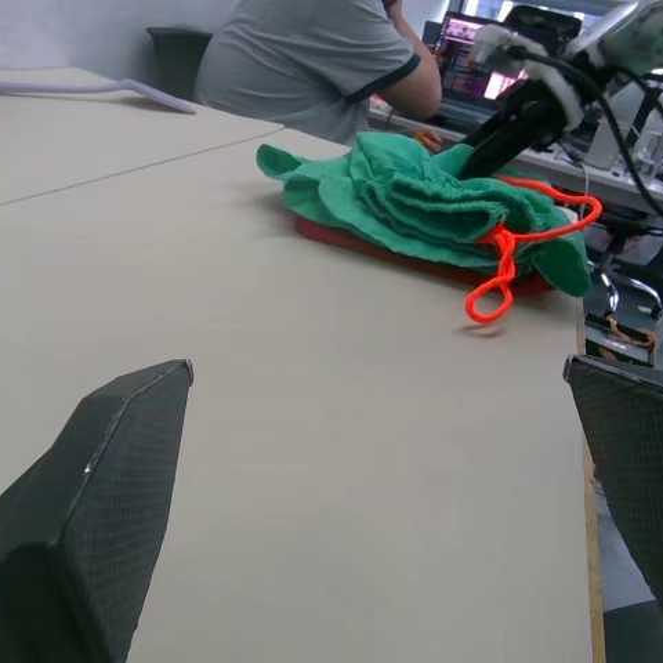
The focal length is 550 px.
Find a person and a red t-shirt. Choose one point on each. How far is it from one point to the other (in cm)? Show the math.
Person: at (307, 68), depth ≈ 99.9 cm
Red t-shirt: at (361, 246), depth ≈ 40.2 cm
Gap across the image ≈ 42.7 cm
Depth gap = 99.9 - 40.2 = 59.7 cm
Straight-line distance = sqrt(gap across the image^2 + depth gap^2) = sqrt(42.7^2 + 59.7^2) = 73.4 cm
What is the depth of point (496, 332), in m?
0.33
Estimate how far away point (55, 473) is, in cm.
6.1
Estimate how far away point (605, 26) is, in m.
0.46
